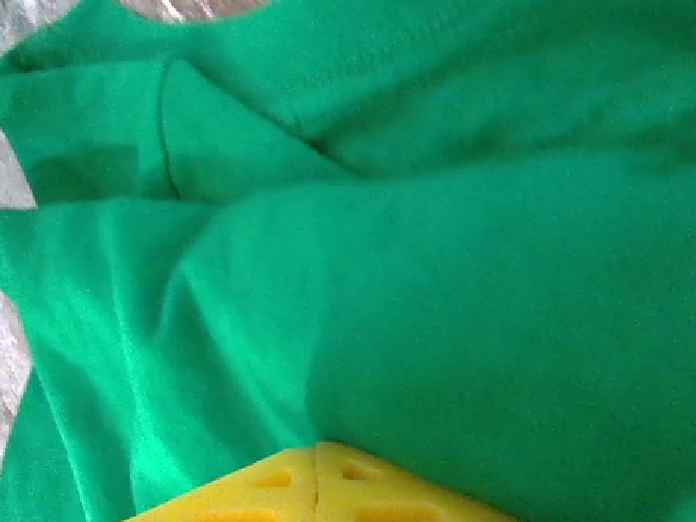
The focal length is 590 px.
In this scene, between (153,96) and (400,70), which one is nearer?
(400,70)

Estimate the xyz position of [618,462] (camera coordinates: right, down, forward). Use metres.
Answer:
(0.030, 0.023, 0.069)

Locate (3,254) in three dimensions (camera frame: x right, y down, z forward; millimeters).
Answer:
(-97, -2, 160)

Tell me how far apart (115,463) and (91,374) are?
0.02m

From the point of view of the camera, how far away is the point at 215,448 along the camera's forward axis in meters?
0.10

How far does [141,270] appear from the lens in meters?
0.12

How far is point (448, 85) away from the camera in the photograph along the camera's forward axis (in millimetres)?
98

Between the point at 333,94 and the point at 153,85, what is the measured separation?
5.8cm

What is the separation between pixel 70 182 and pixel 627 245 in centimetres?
16.0

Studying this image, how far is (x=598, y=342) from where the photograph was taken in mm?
69

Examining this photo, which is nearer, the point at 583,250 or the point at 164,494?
the point at 583,250

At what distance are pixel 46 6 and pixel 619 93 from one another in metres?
0.22

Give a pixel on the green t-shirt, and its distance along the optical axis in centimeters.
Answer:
(504, 267), 7.5 centimeters

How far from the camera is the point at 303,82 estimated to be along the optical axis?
0.382 ft

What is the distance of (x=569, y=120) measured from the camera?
3.33 inches

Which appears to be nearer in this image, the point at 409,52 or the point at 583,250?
the point at 583,250

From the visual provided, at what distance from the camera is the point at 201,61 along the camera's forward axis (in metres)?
0.14

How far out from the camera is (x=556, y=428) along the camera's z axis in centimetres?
7.1
